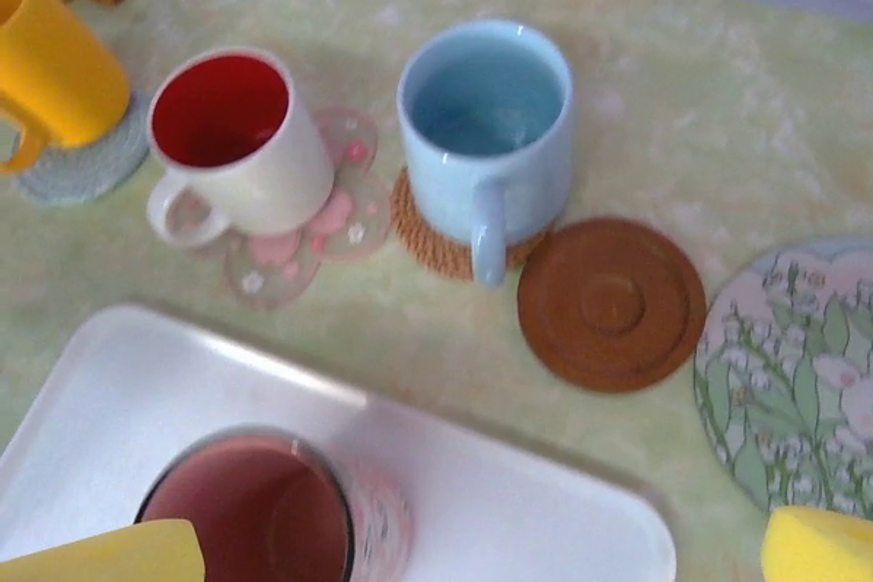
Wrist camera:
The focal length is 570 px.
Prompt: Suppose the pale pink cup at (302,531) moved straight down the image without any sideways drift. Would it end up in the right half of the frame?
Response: no

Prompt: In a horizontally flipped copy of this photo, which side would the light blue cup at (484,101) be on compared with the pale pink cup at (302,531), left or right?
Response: left

